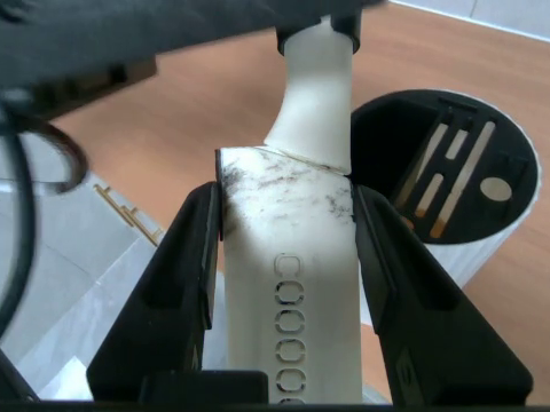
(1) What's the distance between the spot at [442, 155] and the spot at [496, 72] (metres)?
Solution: My estimate is 0.43 metres.
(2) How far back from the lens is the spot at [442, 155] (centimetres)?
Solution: 29 centimetres or so.
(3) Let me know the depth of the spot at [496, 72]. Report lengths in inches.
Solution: I'd say 24 inches.
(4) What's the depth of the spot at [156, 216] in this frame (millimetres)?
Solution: Roughly 546 millimetres.
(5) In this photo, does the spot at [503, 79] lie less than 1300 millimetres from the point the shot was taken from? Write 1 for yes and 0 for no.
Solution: 1
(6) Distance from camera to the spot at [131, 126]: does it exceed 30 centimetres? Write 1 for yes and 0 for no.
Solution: 1
